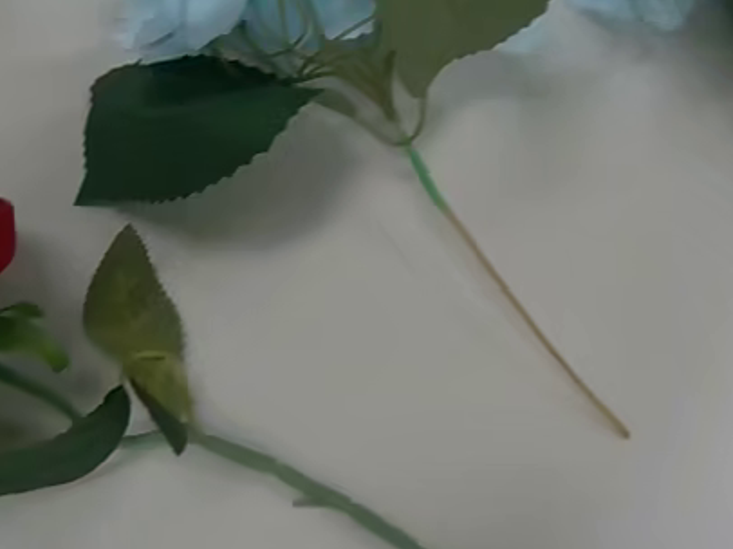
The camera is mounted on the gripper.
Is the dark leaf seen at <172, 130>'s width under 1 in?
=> no
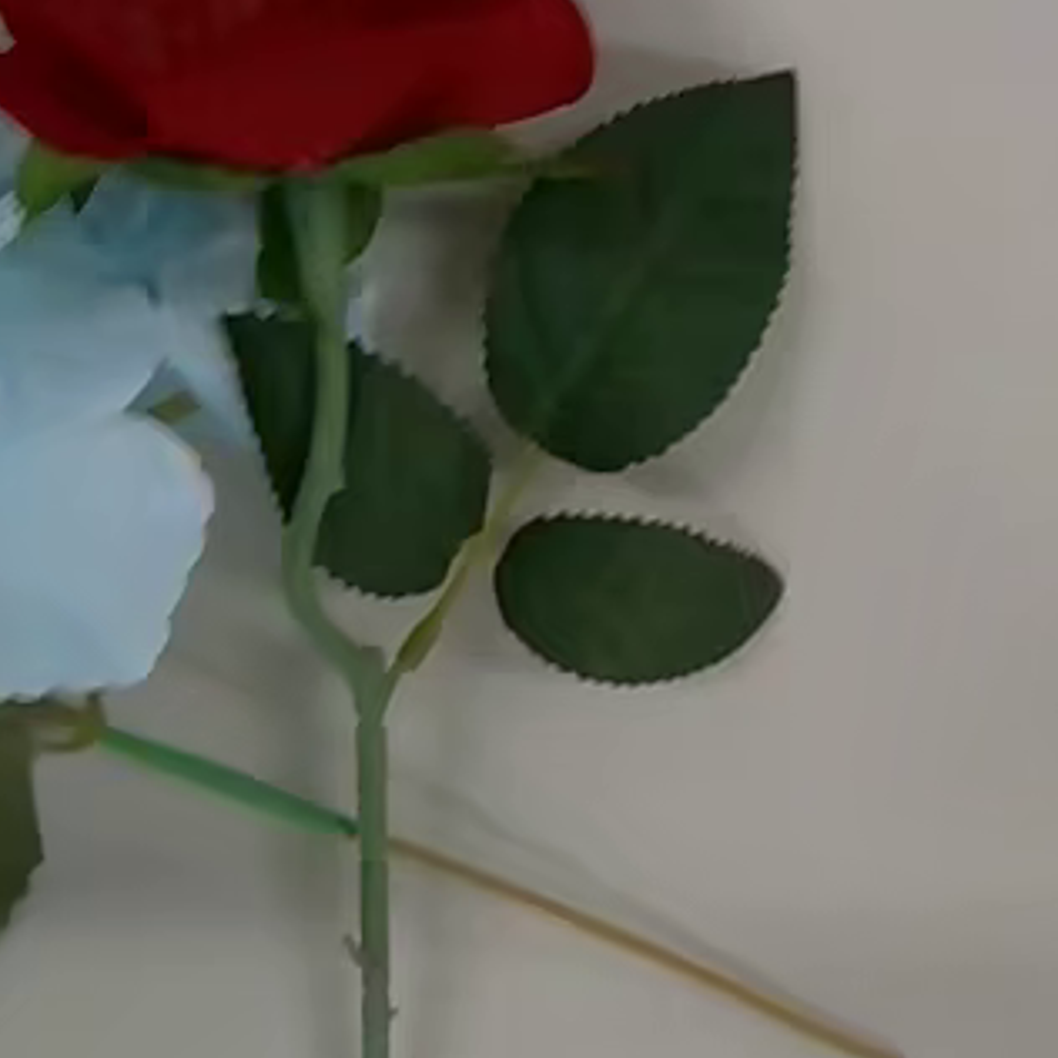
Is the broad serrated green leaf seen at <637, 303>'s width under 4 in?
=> yes
